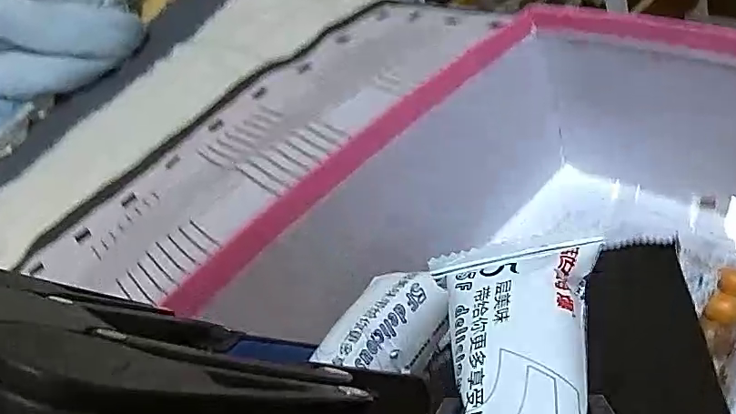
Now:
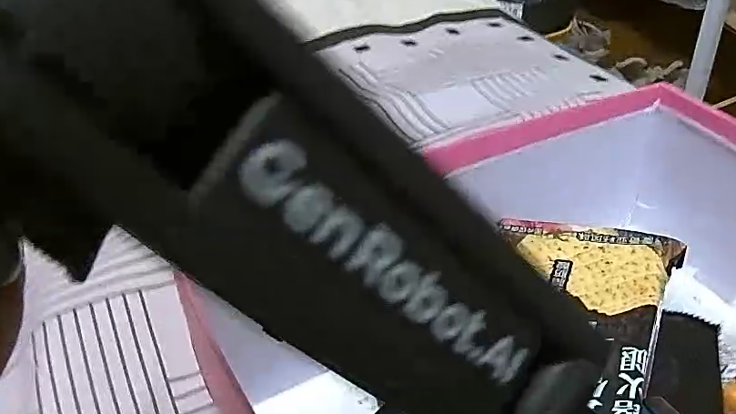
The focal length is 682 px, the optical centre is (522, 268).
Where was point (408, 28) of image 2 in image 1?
[300, 54]
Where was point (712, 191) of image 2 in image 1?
[629, 96]
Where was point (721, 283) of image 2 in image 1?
[675, 186]
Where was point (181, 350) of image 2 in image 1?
out of view
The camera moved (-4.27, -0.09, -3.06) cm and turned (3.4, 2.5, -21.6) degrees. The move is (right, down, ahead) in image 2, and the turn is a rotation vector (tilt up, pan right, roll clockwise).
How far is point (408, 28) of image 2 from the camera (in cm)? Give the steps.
Match in image 1: (300, 54)
Lens distortion: too large to triangulate
Estimated depth ≈ 65.6 cm
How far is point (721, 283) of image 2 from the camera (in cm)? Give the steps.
Match in image 1: (675, 186)
Lens distortion: small
Corrected for the turn = (675, 186) rotated by (-3.4, -2.5, 21.6) degrees = (656, 282)
Shift in x = 656 - 721 = -65 px
Pixels from centre = 656 - 522 = 134 px
Depth = (focal length · move right - pixels from centre · move ahead) / shift = (682 · (-4.27) - 134 · (-3.06)) / (-65) = (-2912.14 - (-410.04)) / (-65) = -2502.1 / (-65) = 38.5 cm
